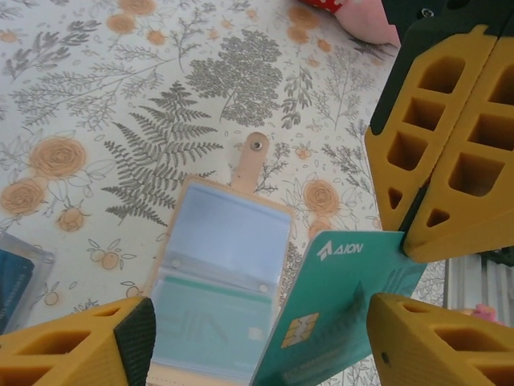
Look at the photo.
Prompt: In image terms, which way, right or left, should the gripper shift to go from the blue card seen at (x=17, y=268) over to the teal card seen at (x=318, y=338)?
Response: Right

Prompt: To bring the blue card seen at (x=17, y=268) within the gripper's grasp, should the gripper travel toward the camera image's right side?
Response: No

